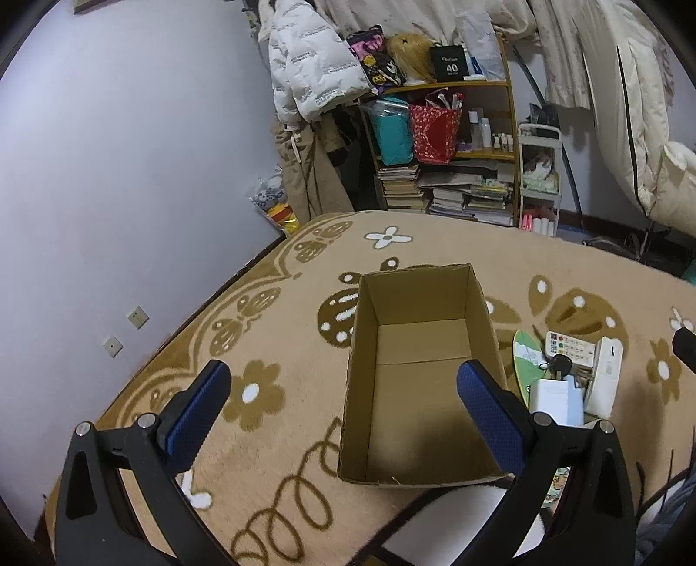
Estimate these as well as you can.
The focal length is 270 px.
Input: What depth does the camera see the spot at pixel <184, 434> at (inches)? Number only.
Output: 2.5
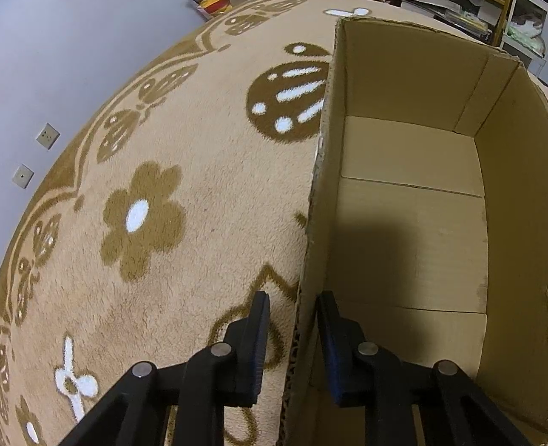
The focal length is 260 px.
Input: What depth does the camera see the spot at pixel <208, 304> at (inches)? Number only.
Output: 7.7
